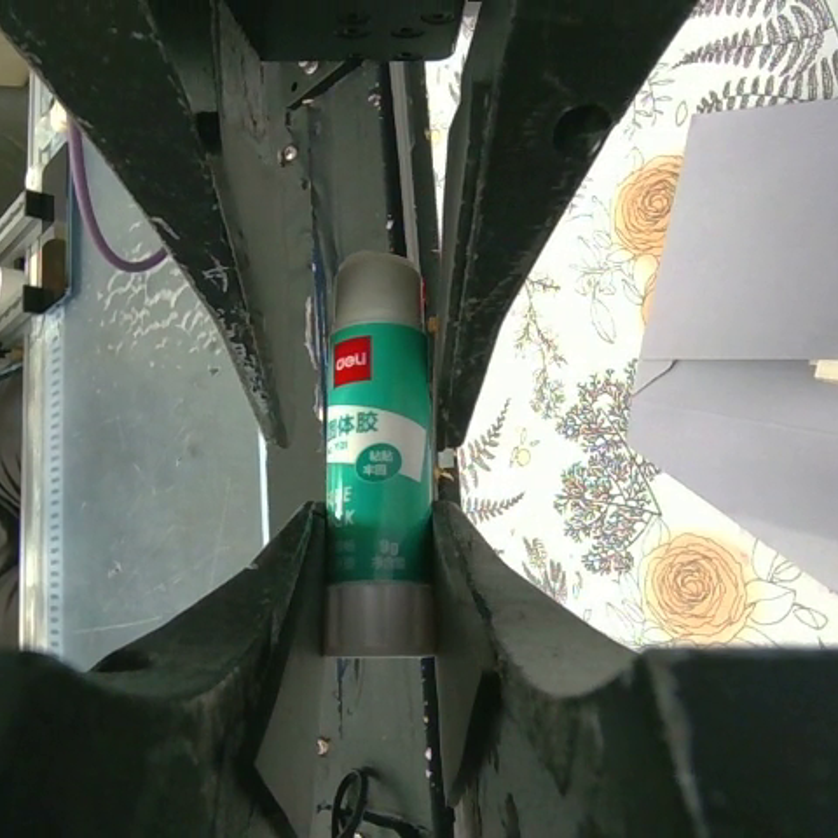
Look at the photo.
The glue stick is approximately 0.019 m in width.
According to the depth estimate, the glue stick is 0.138 m from the camera.
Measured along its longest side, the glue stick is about 0.076 m.
